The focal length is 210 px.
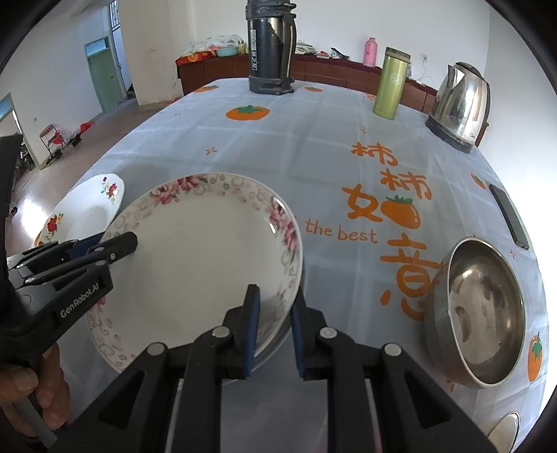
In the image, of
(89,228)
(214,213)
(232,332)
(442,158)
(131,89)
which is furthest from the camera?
(131,89)

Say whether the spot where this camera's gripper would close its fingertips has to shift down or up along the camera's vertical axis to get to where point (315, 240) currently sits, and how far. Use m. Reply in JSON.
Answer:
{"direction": "up", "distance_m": 0.034}

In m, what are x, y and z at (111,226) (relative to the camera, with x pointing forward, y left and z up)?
(0.153, 0.145, 0.011)

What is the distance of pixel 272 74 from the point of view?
1.376 feet

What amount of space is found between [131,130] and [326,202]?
337.2 cm

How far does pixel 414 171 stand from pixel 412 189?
0.056 meters

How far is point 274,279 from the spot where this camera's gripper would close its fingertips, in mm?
14

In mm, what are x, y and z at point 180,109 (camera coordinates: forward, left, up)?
(428, 229, 322)

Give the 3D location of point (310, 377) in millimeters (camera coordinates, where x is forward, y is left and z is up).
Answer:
(64, -14, -50)

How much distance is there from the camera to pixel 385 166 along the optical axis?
272 mm

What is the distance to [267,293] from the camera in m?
0.137

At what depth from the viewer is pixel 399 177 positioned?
0.842ft

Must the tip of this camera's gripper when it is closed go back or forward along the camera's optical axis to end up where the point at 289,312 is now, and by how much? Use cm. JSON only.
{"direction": "back", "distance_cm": 2.6}

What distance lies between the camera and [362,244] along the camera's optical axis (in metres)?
0.192

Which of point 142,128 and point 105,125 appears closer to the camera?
point 142,128

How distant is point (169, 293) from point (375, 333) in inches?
6.53

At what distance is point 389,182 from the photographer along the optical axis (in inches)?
9.76

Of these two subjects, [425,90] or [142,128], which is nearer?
[142,128]

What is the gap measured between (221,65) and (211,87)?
73.74 inches

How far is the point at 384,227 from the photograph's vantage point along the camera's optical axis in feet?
0.668

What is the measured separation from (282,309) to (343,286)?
3.07 inches

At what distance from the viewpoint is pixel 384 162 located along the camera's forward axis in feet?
0.911

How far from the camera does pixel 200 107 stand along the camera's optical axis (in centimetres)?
42.1

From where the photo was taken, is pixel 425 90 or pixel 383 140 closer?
pixel 383 140

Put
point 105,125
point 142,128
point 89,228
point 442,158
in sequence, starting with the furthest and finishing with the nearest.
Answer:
point 105,125, point 142,128, point 442,158, point 89,228

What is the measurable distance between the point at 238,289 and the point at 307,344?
84mm

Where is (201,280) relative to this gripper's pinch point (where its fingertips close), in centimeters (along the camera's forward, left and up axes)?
(2.6, 5.5, 0.4)
